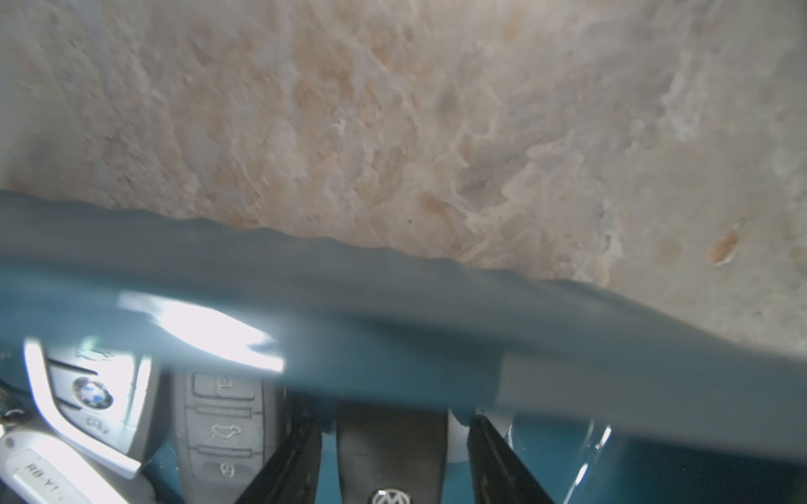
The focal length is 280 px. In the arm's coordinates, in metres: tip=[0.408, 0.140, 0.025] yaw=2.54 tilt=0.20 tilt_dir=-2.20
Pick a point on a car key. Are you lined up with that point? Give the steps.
Car key: at (228, 410)
Going straight down, the gripper lands at: (395, 423)
Offset right in the image ≈ -0.048 m
Offset up in the image ≈ 0.015 m
Image right, in the arm's axes = (cos(yaw), sin(yaw)) = (cos(2.54), sin(2.54)) = (-0.824, 0.566)
Image up, in the arm's axes = (-sin(yaw), cos(yaw)) = (-0.566, -0.824)
Move = offset right × image right + offset up × image up = -0.048 × (-0.824, 0.566) + 0.015 × (-0.566, -0.824) = (0.031, -0.040) m
Target = tip + move = (0.408, 0.140) + (0.031, -0.040) = (0.439, 0.100) m
Length of the move = √(0.031² + (-0.040)²) = 0.051 m
Lined up (within 0.02 m)? 0.051 ≥ 0.02, so no
